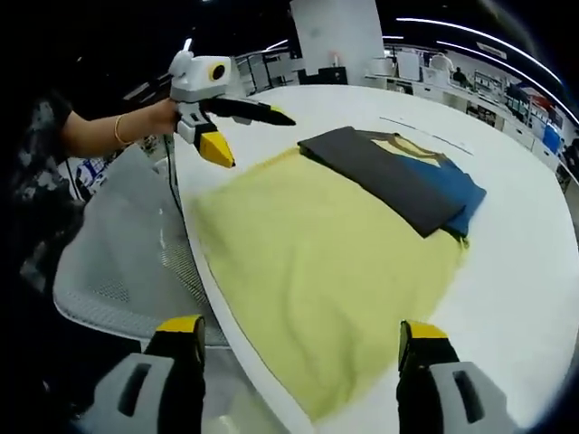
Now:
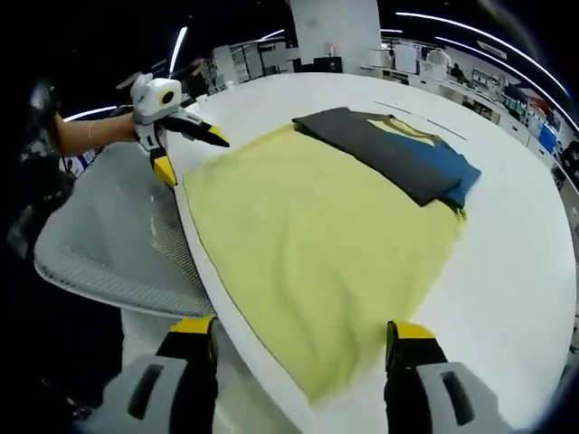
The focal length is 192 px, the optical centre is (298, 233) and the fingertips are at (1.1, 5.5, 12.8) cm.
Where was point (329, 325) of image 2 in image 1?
[329, 354]
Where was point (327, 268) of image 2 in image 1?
[330, 300]
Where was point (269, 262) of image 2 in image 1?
[273, 292]
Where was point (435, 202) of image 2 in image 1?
[438, 232]
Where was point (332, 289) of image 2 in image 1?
[334, 321]
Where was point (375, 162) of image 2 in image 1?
[379, 189]
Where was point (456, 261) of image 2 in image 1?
[455, 292]
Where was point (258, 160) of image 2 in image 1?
[264, 187]
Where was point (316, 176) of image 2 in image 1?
[320, 203]
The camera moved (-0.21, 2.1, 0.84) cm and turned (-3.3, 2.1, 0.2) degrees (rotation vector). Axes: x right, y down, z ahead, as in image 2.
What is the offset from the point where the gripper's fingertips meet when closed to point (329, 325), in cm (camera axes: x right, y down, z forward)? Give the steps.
In image 1: (329, 354)
Lens distortion: too large to triangulate
Depth: about 12.6 cm
Right of the camera: about 2.2 cm
Down from the camera: about 6.6 cm
From the fingertips = (right, down, depth) - fingertips = (2.2, 6.6, 12.6) - (1.1, 5.5, 12.8) = (1.1, 1.1, -0.2) cm
Between the fingers? maybe
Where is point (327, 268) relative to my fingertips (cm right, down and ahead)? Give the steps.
In image 1: (330, 300)
Lens distortion: too large to triangulate
Depth: about 15.5 cm
Right of the camera = (x - centre x) * depth / focal length = (327 - 298) * 15.5 / 192 = 2.3 cm
Down from the camera = (y - centre y) * depth / focal length = (268 - 233) * 15.5 / 192 = 2.8 cm
From the fingertips = (right, down, depth) - fingertips = (2.3, 2.8, 15.5) - (1.1, 5.5, 12.8) = (1.2, -2.7, 2.7) cm
Between the fingers? no
